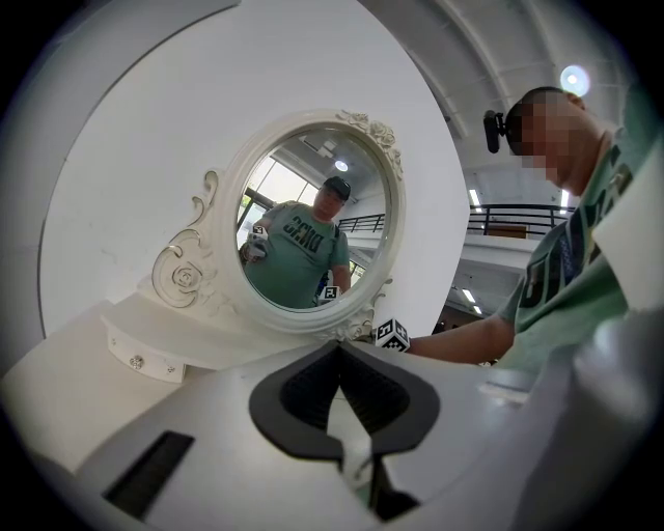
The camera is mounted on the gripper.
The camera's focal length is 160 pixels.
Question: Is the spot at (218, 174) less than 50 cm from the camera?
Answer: Yes.

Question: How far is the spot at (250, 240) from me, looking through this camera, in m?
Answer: 0.348 m.

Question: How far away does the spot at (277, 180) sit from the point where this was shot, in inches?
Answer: 14.0 in.

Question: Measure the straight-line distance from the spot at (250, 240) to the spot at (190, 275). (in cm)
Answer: 15.7 cm.

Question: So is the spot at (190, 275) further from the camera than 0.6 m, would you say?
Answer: No.

